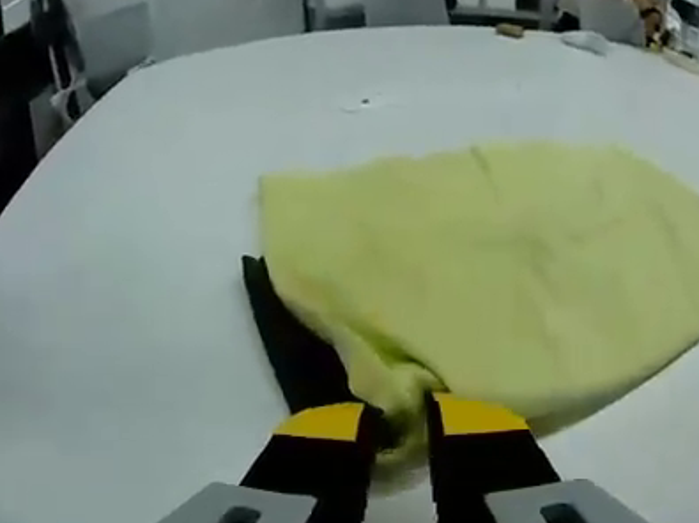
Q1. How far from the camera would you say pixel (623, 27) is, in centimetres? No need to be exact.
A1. Approximately 96 centimetres.

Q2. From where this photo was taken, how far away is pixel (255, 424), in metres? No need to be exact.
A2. Approximately 0.15 metres.

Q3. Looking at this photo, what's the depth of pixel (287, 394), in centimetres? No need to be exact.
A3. Approximately 16 centimetres.

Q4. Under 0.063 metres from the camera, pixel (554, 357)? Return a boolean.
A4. False

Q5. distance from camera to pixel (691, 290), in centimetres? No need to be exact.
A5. Approximately 17 centimetres.

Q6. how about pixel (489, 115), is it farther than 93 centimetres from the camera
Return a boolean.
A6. False

